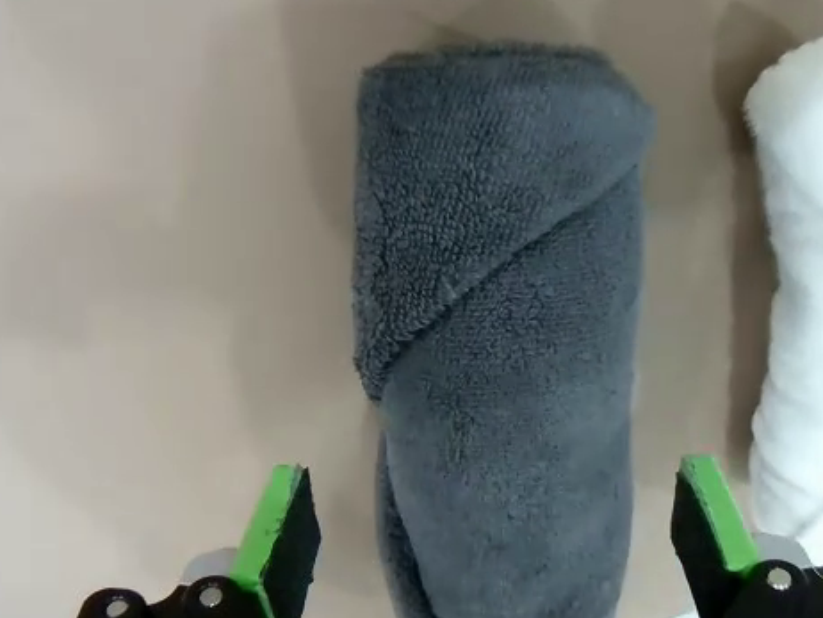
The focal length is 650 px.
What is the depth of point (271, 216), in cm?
20.3
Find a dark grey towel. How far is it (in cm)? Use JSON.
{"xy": [499, 166], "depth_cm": 15.1}
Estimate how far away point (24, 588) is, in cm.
21.1
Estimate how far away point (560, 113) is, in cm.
14.8
